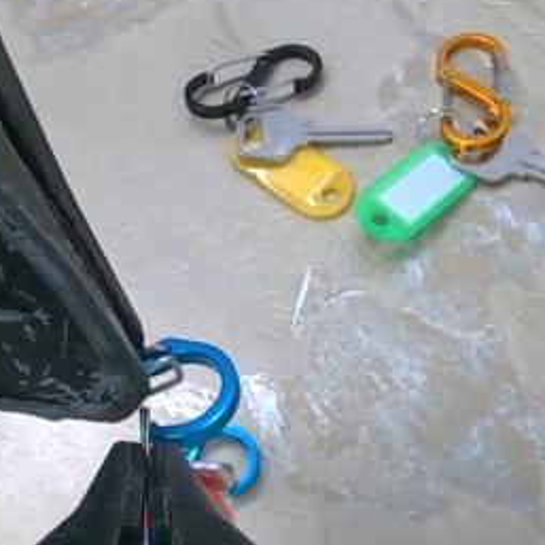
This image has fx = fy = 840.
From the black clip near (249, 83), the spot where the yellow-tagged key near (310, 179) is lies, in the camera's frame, 2 centimeters right, 4 centimeters down and 2 centimeters back.
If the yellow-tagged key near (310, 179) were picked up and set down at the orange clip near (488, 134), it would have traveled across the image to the right.
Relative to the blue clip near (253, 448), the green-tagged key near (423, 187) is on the right in the image.
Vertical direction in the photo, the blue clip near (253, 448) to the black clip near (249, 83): up.
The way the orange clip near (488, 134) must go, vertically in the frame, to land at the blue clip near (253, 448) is down.
